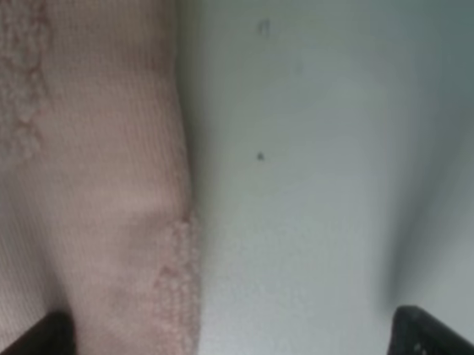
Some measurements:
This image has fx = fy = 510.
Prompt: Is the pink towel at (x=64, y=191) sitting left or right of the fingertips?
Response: Compared with the jaws, the pink towel at (x=64, y=191) is off to the left.

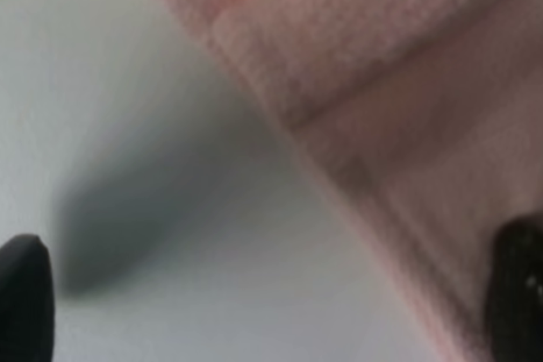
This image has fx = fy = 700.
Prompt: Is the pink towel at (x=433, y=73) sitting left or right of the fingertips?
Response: Compared with the jaws, the pink towel at (x=433, y=73) is off to the right.

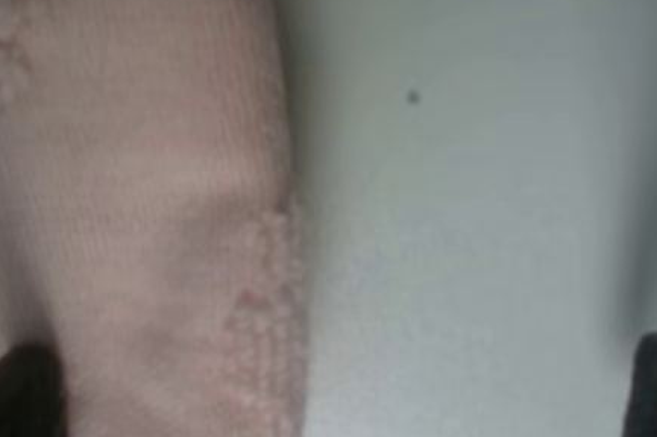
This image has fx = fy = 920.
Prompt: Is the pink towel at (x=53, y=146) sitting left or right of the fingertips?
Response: Compared with the jaws, the pink towel at (x=53, y=146) is off to the left.

